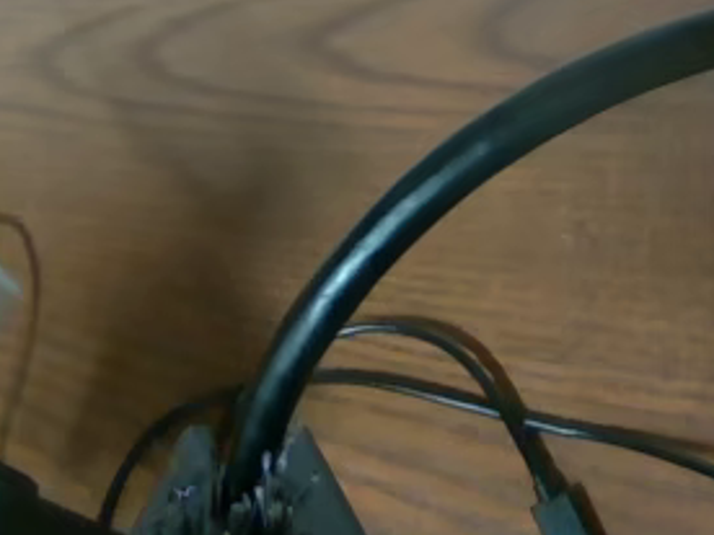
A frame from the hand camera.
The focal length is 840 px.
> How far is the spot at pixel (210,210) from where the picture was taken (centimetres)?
41.0 centimetres.
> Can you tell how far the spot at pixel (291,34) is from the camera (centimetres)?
44.2 centimetres.
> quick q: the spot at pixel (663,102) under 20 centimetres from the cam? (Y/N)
N.
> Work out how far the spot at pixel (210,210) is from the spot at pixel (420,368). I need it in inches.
5.4 inches.
